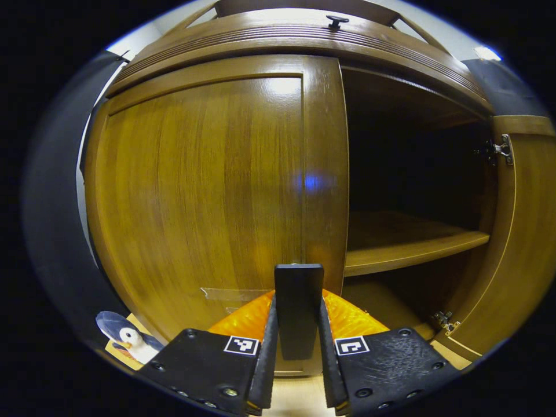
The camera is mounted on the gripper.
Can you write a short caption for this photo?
A robot gripper faces a wooden cabinet with one door closed and the other open.
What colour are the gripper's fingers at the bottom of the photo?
The gripper's fingers are mainly black, with some orange behind them.
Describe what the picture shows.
A fisheye view shows a black and orange gripper in front of a brown wooden cabinet, whose right door is open onto a shelf and whose left door is shut.
Who is nearer to the camera, the dark upright handle near (297,281) or the shelf near (409,246)?
the dark upright handle
More than 0.07 m between the camera and the surface at (208,144)?
yep
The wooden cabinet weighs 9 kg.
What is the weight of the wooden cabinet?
9 kg
